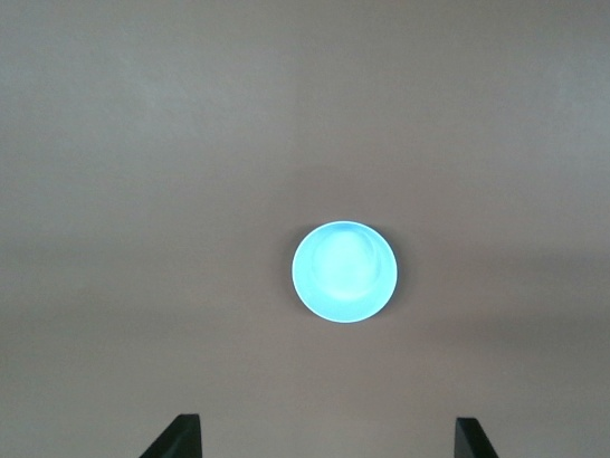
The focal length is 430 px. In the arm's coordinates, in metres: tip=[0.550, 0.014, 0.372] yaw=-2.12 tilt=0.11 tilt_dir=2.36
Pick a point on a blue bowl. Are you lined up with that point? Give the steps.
Blue bowl: at (343, 261)
Where the gripper would land: (356, 249)
Offset right in the picture ≈ -0.016 m
Offset up in the picture ≈ -0.017 m
Picture right, in the arm's axes = (cos(yaw), sin(yaw)) = (cos(-2.12), sin(-2.12)) = (-0.522, -0.853)
Picture up, in the arm's axes = (-sin(yaw), cos(yaw)) = (0.853, -0.522)
Move = offset right × picture right + offset up × picture up = -0.016 × (-0.522, -0.853) + (-0.017) × (0.853, -0.522) = (-0.006, 0.023) m
Target = tip + move = (0.550, 0.014) + (-0.006, 0.023) = (0.544, 0.037) m
Distance to move = √((-0.006)² + 0.023²) = 0.024 m
Lined up (within 0.02 m)? 0.024 ≥ 0.02, so no
